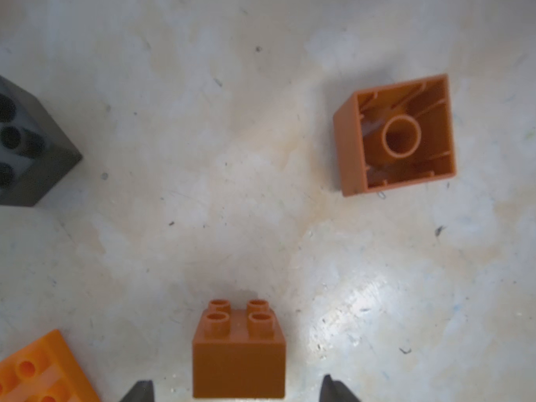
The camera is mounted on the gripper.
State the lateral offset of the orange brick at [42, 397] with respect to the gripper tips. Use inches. left by 2.9 in
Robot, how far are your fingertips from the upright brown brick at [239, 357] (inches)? 0.9 in
